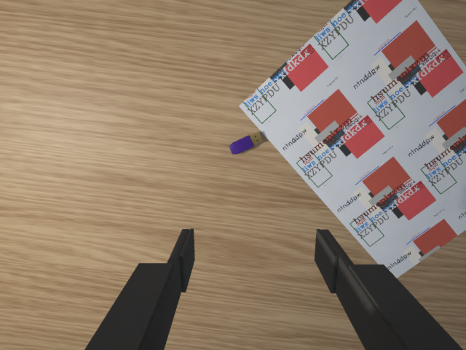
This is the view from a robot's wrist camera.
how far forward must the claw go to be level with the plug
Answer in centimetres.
17.8 centimeters

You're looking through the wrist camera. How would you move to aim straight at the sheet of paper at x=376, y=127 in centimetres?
right 14.9 centimeters, up 5.3 centimeters

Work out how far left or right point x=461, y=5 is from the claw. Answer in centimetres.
right 22.4 centimeters

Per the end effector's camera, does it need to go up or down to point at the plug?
up

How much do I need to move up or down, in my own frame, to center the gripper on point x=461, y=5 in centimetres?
up 17.9 centimeters

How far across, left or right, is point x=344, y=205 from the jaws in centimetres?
right 12.1 centimeters

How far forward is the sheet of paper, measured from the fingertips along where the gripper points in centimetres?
18.2 centimeters

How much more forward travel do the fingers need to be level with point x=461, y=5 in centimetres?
18.3 centimeters

